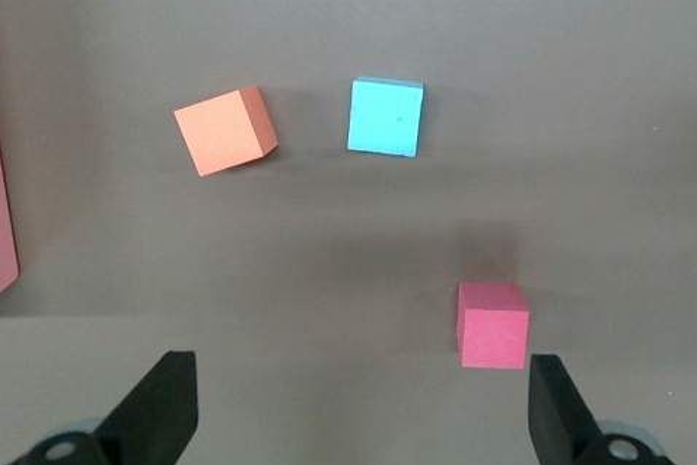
In reality, the blue block at (385,104) is 58 millimetres wide.
